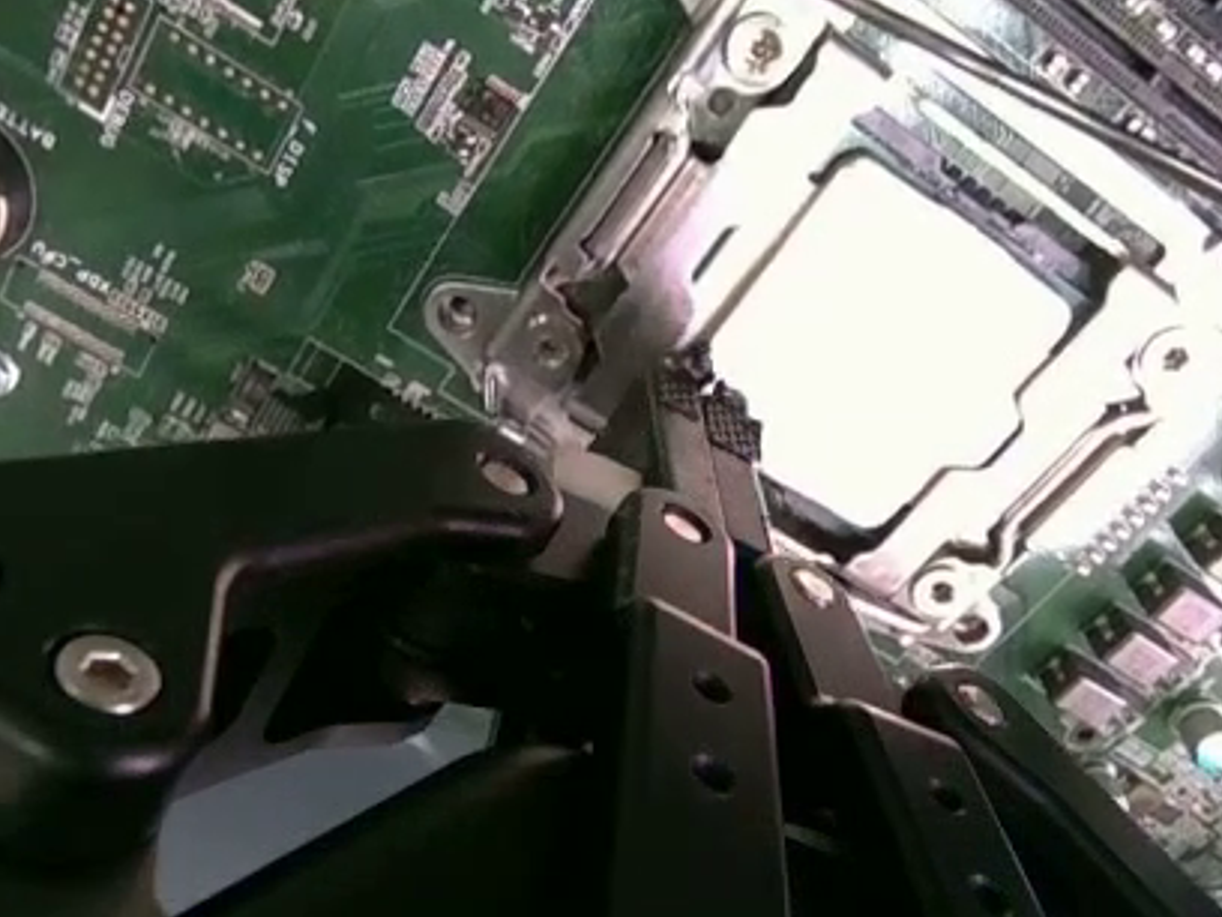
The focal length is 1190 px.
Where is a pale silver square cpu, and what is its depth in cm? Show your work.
Location: (891, 316)
Edges: (786, 483), (976, 229)
Size in pixels = √((976 - 786)² + (483 - 229)²) = 317 px
Actual size ≈ 4.2 cm
Distance = focal length × actual size / size in pixels = 1190 × 4.2 / 317 = 15.8 cm
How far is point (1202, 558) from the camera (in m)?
0.175
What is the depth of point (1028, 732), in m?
0.116
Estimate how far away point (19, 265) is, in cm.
16.3
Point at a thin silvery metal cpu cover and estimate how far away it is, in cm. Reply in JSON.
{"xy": [834, 121], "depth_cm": 14.2}
